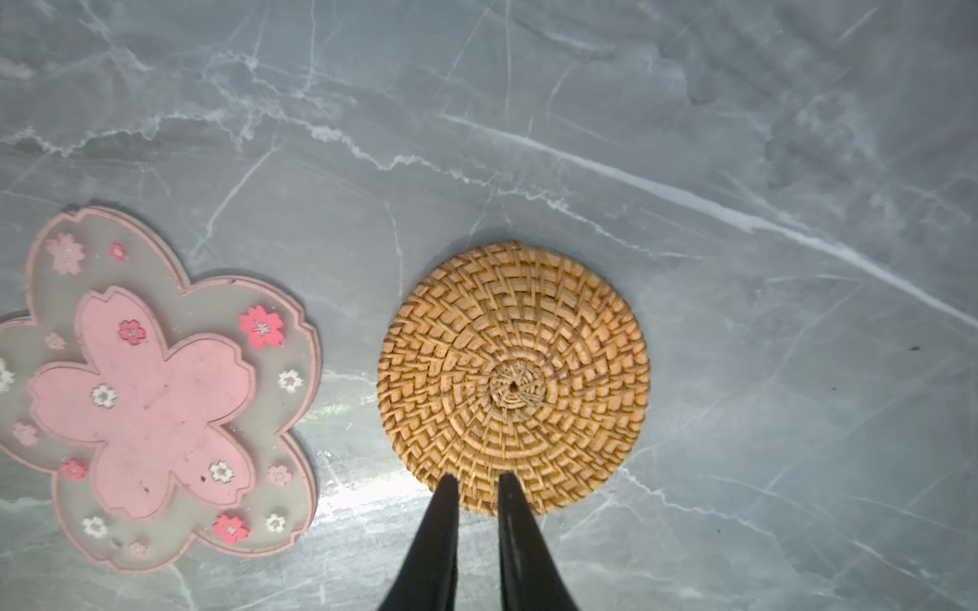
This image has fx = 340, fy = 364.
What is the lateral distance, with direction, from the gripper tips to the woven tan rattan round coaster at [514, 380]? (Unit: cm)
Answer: right 1.6 cm
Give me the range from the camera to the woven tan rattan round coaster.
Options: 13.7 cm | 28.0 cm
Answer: 13.7 cm
